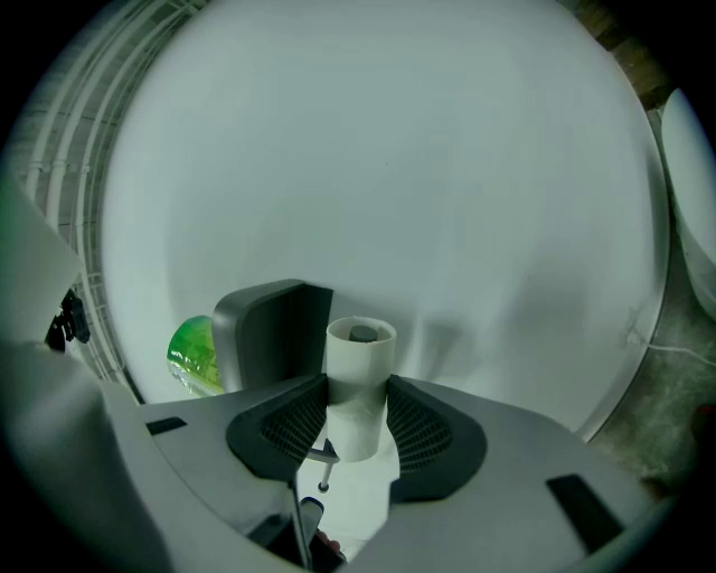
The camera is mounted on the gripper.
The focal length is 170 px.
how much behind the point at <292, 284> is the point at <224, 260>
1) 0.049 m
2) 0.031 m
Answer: 2
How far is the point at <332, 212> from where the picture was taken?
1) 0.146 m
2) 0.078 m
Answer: 1
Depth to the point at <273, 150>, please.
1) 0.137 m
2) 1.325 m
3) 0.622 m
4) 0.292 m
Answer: 1
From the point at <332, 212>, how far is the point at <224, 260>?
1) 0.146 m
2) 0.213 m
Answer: 1
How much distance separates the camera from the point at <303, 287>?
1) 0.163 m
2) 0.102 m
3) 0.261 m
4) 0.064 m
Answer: 1
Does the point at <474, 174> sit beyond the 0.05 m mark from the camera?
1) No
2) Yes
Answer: 2
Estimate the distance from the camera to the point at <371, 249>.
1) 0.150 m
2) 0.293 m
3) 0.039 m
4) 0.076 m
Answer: 1
